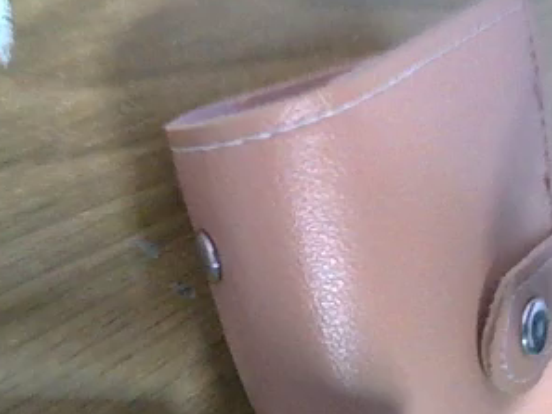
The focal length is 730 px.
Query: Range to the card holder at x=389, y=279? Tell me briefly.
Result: Maybe 95 mm.
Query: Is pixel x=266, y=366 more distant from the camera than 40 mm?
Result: Yes.
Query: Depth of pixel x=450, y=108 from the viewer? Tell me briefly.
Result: Somewhere near 104 mm.
